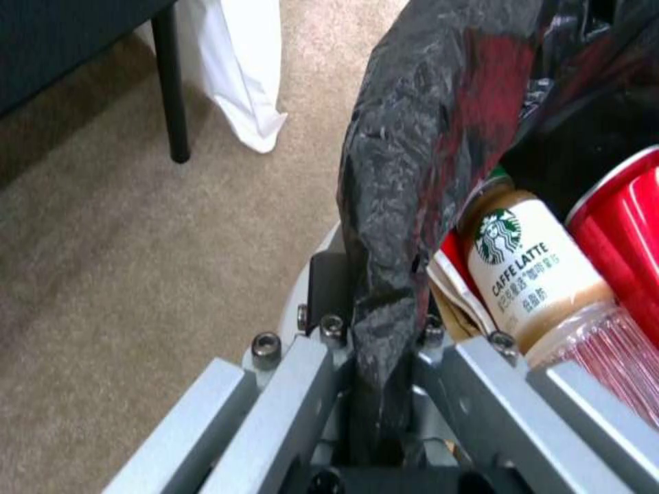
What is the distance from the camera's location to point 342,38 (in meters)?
0.645

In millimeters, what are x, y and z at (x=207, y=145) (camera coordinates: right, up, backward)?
(-171, 106, -475)

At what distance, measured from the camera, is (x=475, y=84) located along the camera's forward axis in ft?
0.382

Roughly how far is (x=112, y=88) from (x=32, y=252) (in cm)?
19.9

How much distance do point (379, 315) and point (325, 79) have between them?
545 mm

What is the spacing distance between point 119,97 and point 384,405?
1.700 feet

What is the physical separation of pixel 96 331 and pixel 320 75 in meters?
0.442

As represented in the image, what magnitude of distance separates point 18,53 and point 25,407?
250 mm

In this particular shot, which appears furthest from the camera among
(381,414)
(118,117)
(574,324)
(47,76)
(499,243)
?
(118,117)

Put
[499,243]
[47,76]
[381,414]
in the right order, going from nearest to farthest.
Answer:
[381,414], [499,243], [47,76]

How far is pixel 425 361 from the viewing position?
0.096 meters

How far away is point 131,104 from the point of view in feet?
1.532

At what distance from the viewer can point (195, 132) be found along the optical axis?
1.571ft

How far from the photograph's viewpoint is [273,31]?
38.7 centimetres

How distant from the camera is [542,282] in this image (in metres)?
0.159

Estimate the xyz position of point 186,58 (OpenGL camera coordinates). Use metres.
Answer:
(-0.179, 0.177, -0.422)

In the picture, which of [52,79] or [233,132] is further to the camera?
[233,132]

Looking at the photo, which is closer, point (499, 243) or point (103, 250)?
point (499, 243)

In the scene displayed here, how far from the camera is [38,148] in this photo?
41.1cm

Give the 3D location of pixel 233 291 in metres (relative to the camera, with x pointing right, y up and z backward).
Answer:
(-0.115, -0.042, -0.410)

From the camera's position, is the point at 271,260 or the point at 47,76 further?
the point at 271,260

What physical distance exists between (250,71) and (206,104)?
0.504 ft

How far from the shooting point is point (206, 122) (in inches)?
19.28
